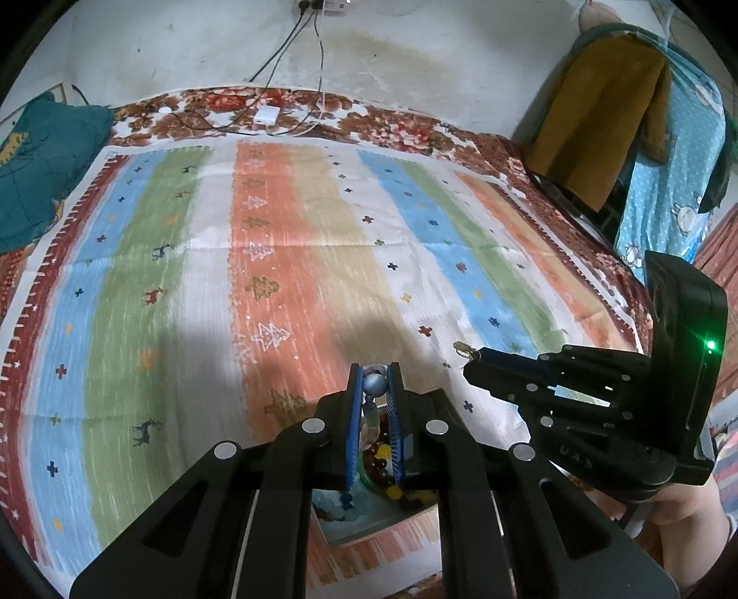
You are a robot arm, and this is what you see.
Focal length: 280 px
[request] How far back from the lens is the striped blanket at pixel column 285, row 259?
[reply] The depth is 36.8 centimetres.
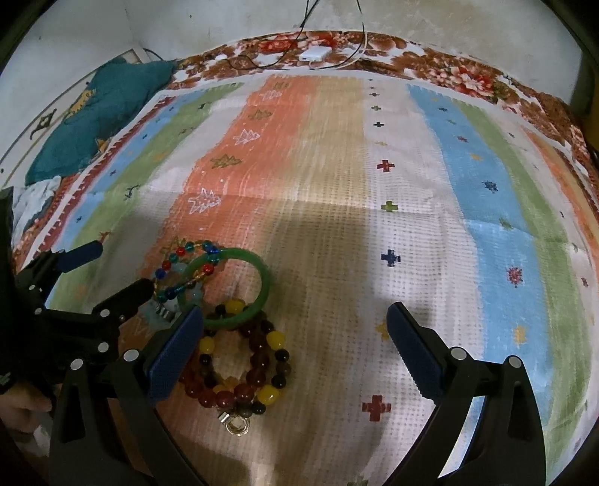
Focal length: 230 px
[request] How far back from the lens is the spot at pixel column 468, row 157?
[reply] The depth is 23.8 centimetres.
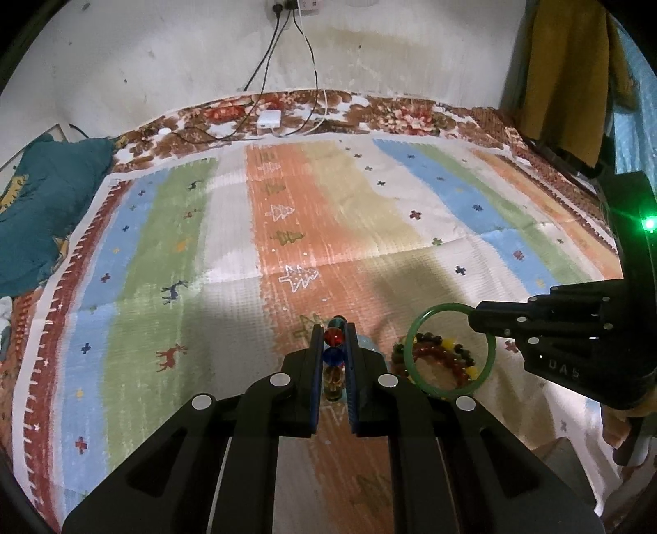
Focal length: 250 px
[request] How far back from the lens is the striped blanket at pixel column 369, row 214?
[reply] The depth is 35.8 centimetres.
